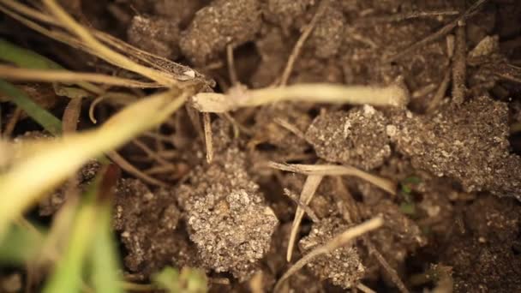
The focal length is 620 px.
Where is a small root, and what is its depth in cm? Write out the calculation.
Pixel: (302, 96)
Opposite edges: (191, 99), (409, 92)
Apparent size = sqrt((409 - 191)**2 + (99 - 92)**2) = 218 px
Physical size ~ 3.5 cm
Distance = focal length * physical size / apparent size = 620 * 3.5 / 218 = 10.0 cm
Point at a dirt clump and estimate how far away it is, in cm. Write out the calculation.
Pixel: (228, 215)
Opposite edges: (214, 158), (243, 278)
Apparent size = sqrt((243 - 214)**2 + (278 - 158)**2) = 123 px
Physical size ~ 2.5 cm
Distance = focal length * physical size / apparent size = 620 * 2.5 / 123 = 12.6 cm
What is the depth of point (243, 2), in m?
0.135
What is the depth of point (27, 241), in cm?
10.8
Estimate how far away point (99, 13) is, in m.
0.142
